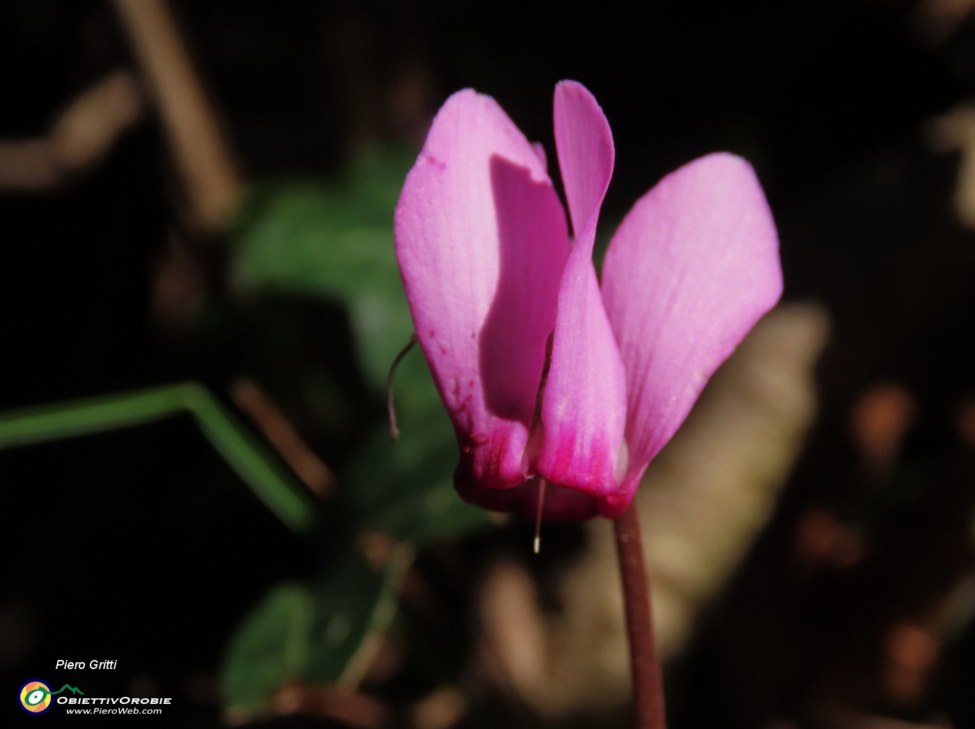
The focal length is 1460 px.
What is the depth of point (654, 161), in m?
0.15
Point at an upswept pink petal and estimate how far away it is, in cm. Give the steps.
Location: (584, 318)
Opposite edges: (578, 84), (584, 491)
Apparent size = √((584 - 578)² + (491 - 84)²) = 407 px
True size ≈ 1.9 cm
Distance = focal length · true size / apparent size = 1460 · 1.9 / 407 = 6.8 cm
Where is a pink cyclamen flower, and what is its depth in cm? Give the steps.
Location: (556, 309)
Opposite edges: (556, 87), (591, 514)
Apparent size = √((591 - 556)² + (514 - 87)²) = 428 px
True size ≈ 2.0 cm
Distance = focal length · true size / apparent size = 1460 · 2.0 / 428 = 6.8 cm
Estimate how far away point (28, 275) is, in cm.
14.5
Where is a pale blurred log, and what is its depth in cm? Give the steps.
Location: (675, 527)
Opposite edges: (523, 700), (827, 325)
Apparent size = √((827 - 523)² + (700 - 325)²) = 483 px
True size ≈ 3.8 cm
Distance = focal length · true size / apparent size = 1460 · 3.8 / 483 = 11.5 cm
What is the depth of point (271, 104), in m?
0.15
